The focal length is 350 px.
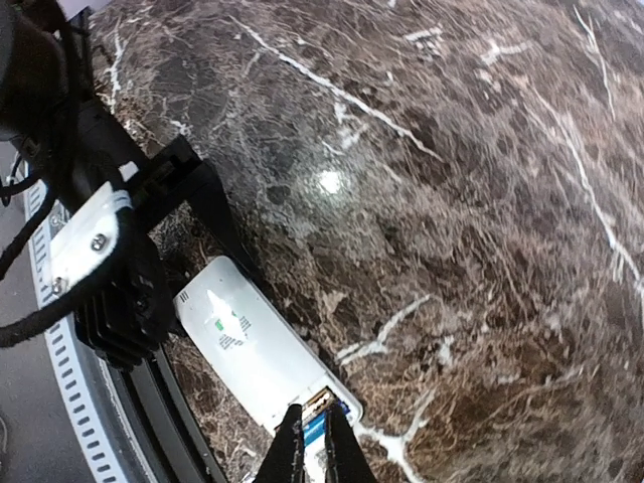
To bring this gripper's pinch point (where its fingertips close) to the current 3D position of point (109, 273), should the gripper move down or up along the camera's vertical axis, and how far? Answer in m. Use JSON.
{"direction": "up", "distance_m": 0.042}

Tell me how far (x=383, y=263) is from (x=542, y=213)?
0.403 ft

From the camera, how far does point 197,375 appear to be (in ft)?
0.716

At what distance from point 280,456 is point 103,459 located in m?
0.252

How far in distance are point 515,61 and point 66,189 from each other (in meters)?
0.352

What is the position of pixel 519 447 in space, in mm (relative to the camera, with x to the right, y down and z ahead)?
(134, 133, 168)

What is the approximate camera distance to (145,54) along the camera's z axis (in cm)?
32.8

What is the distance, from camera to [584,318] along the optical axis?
182 mm

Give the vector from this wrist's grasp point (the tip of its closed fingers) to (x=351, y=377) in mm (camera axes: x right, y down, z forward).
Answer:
(24, 32, 109)

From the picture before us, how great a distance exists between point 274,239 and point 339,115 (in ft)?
0.359

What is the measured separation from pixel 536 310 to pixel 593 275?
56 millimetres

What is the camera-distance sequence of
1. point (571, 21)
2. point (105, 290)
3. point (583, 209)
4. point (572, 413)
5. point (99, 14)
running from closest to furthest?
point (105, 290)
point (572, 413)
point (583, 209)
point (571, 21)
point (99, 14)

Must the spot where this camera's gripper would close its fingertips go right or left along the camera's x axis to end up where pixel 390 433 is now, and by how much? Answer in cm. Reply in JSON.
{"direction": "right", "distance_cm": 4.8}

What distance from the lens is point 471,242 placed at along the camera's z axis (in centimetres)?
21.2

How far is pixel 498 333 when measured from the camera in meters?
0.193

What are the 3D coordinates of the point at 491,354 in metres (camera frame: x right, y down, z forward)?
(0.113, 0.071, 0.190)

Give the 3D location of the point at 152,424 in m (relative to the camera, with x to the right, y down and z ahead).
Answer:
(-0.119, 0.135, 0.213)

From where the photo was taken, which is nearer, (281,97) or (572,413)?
(572,413)

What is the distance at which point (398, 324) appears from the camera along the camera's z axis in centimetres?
20.6

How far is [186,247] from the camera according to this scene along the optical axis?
9.70 inches

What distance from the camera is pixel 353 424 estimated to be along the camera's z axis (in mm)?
193

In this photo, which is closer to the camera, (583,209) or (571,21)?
(583,209)

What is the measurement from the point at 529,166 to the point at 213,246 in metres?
0.242

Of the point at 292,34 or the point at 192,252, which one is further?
the point at 292,34

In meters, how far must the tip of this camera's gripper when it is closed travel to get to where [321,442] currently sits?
0.111

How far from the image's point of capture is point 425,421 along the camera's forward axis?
187 mm

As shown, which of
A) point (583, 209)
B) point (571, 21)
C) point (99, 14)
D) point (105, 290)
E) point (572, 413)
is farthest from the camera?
point (99, 14)
